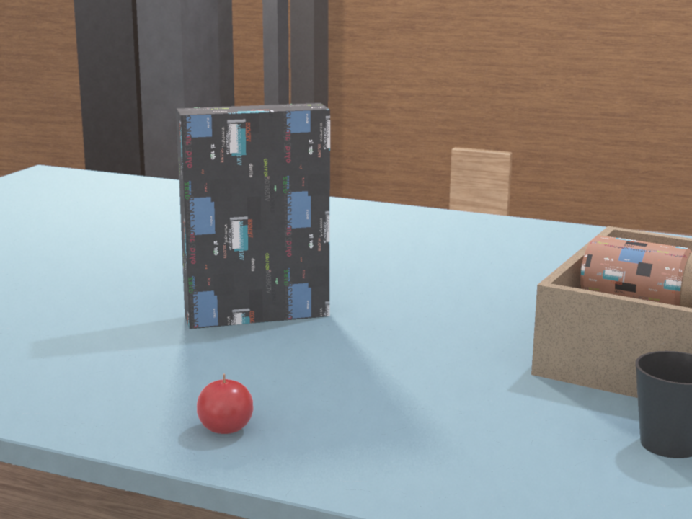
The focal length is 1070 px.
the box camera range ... 1.46 m
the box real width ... 0.20 m
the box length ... 0.30 m
